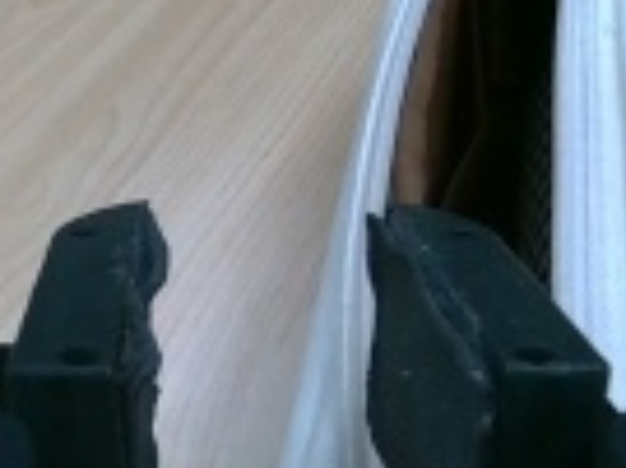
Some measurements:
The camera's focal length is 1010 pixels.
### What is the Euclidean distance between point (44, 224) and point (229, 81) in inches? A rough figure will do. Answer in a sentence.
The direct distance between point (44, 224) and point (229, 81) works out to 3 inches.

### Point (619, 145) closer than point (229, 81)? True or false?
True.

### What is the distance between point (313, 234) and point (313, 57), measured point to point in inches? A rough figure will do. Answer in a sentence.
A straight line from point (313, 234) to point (313, 57) would be 3 inches long.

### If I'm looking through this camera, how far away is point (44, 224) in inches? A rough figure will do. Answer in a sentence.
From the viewpoint of this photo, point (44, 224) is 12 inches away.

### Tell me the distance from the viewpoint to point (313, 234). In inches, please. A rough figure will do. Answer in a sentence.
From the look of it, point (313, 234) is 11 inches from the camera.

